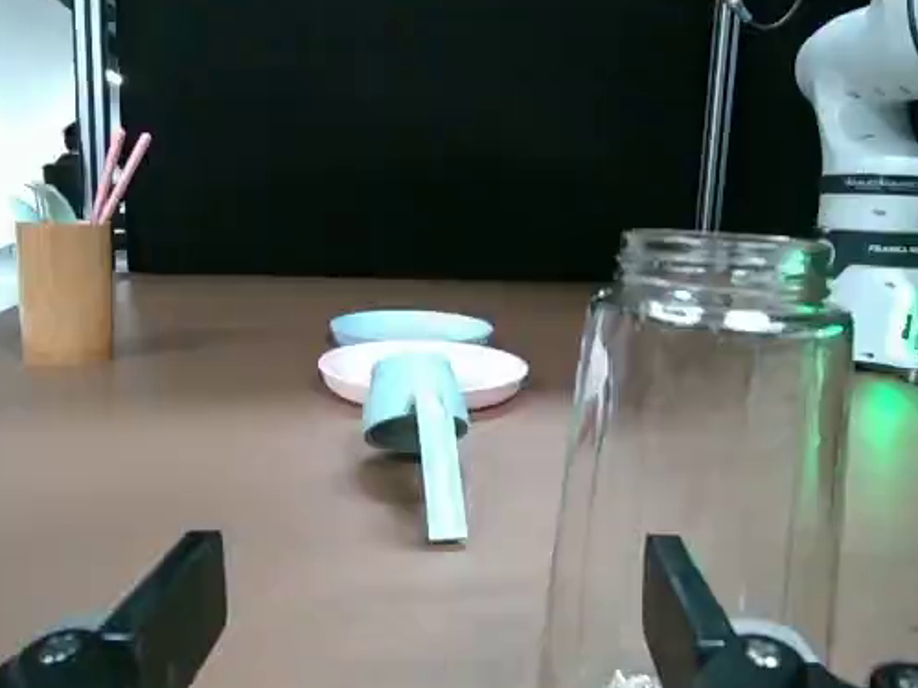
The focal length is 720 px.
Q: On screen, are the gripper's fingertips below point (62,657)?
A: No.
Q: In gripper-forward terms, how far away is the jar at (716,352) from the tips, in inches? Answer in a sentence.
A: For the fingertips to be even with the jar at (716,352), the arm must advance 0.8 inches.
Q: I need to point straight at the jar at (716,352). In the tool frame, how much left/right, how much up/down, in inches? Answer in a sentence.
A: To line the gripper up with the jar at (716,352) in its own frame, it should move 2.6 inches to the right and 1.5 inches up.
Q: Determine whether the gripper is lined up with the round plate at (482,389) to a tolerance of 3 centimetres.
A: No.
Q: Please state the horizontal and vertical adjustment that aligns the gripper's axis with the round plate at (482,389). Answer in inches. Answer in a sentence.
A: In gripper coordinates, pointing the fingers straight at the round plate at (482,389) calls for a shift of 0.3 inches to the right and 2.5 inches down.
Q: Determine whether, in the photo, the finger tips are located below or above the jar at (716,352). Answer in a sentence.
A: In the photo, the finger tips are below the jar at (716,352).
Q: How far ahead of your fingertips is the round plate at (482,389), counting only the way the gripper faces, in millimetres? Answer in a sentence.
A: Only counting the approach direction, the round plate at (482,389) is forward of the fingertip plane by 408 millimetres.
